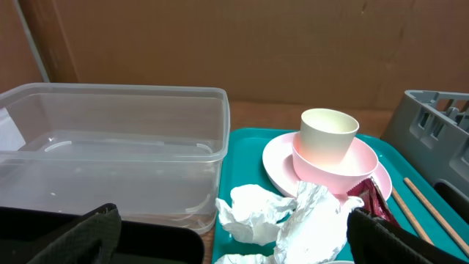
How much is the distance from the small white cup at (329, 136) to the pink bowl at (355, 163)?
0.088 metres

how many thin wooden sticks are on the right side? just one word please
two

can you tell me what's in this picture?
a clear plastic bin sits beside a teal tray holding stacked dishes, crumpled white paper and wooden sticks, with a black container in front, a grey crate to the right and a brown wall behind.

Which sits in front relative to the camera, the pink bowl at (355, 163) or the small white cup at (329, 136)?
The small white cup

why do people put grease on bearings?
it cuts down friction and wear so the parts turn smoothly.

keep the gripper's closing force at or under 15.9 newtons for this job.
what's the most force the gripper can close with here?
15.9 newtons

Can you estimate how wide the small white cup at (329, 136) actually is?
0.066 metres

